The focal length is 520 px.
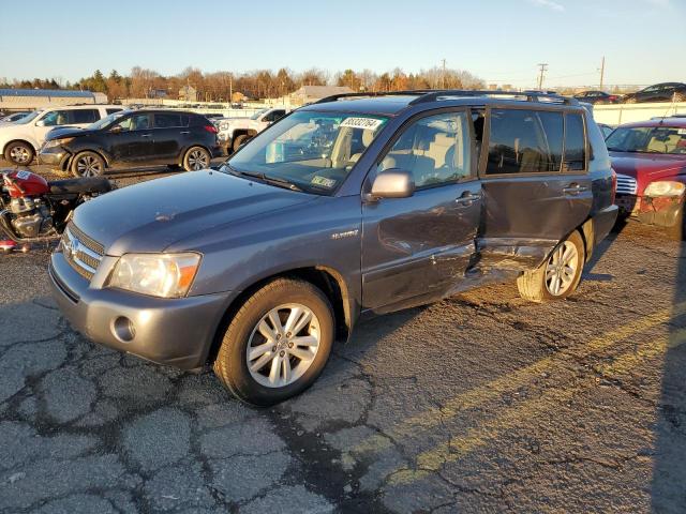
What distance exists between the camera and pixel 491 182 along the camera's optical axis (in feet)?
13.6

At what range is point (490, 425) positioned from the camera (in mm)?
3107

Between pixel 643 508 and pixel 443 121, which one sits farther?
pixel 443 121

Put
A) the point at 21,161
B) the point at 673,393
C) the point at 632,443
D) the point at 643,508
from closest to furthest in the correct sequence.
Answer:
the point at 643,508 < the point at 632,443 < the point at 673,393 < the point at 21,161

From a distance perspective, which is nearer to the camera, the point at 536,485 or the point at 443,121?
the point at 536,485

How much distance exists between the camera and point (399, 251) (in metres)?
3.62

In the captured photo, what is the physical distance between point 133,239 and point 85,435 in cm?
111

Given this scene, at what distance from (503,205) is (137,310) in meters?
2.92

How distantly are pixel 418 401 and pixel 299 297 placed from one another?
102cm

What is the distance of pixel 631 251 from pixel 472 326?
394 centimetres

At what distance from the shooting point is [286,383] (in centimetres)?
326

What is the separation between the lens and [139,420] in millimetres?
3041

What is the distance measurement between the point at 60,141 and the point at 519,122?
11.1m

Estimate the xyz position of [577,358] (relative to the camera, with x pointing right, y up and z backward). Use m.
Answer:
(1.78, -0.77, -3.98)

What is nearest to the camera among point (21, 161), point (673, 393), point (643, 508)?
point (643, 508)

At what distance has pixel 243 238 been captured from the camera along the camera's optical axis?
291 centimetres

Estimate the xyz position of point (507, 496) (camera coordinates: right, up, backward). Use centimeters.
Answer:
(80, -116, -255)

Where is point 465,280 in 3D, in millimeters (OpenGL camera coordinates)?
(981, -184, -4191)

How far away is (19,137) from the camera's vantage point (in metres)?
15.4

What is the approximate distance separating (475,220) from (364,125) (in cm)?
113

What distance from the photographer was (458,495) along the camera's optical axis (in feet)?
8.36

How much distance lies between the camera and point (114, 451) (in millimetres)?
2771

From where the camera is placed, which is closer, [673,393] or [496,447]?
[496,447]
